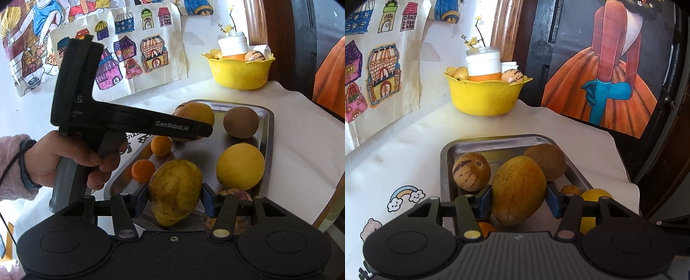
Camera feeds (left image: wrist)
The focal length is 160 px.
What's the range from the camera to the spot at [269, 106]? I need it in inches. Its depth is about 12.7in.
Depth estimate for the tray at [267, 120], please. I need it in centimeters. Roughly 26.6cm from the viewpoint.
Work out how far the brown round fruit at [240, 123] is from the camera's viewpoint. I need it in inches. Maybe 9.3in.
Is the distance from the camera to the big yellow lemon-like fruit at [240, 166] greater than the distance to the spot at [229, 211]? yes
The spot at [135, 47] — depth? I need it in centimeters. I'd estimate 36.7cm.
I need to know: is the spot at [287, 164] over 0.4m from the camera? no
